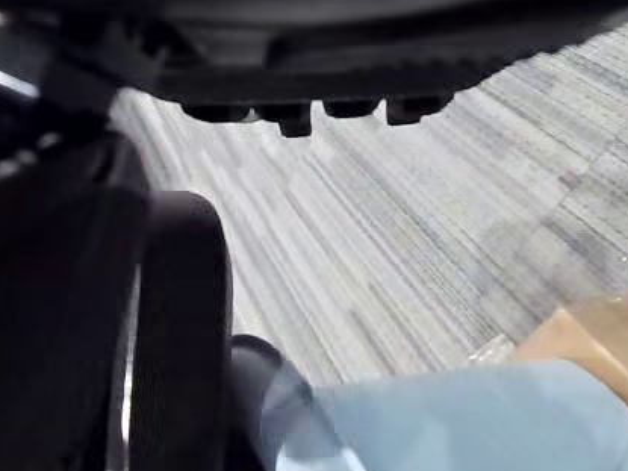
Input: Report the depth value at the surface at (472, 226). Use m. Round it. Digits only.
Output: 0.76
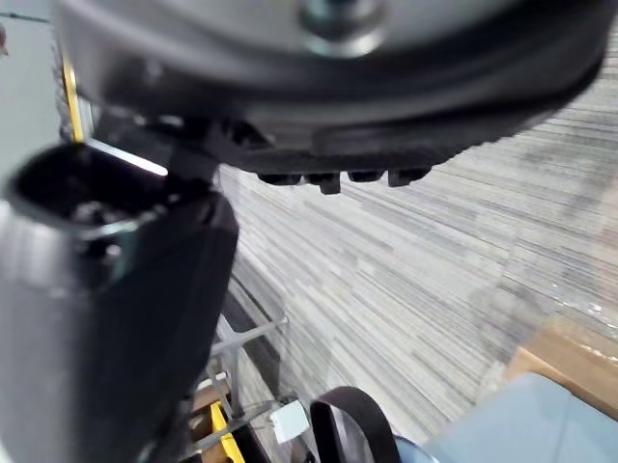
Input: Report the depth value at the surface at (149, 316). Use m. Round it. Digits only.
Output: 0.05
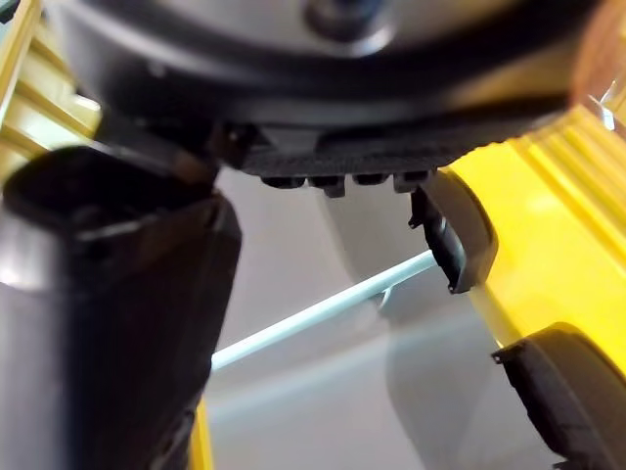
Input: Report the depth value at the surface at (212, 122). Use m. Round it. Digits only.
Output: 0.05
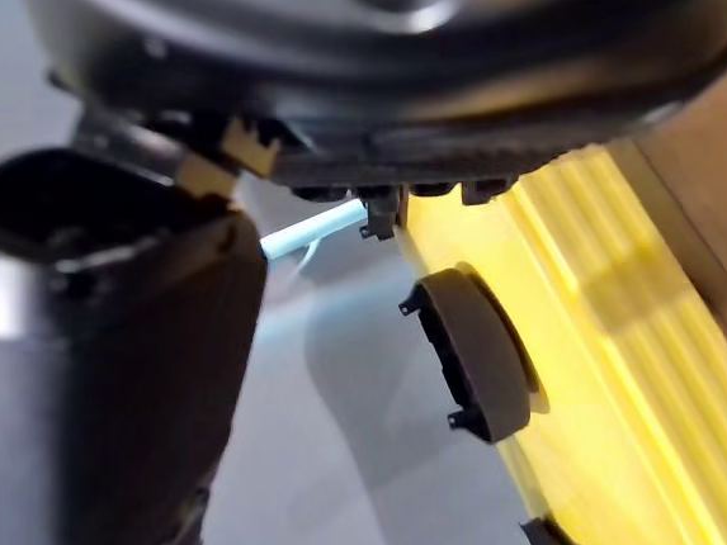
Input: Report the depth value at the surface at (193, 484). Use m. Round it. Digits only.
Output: 0.06
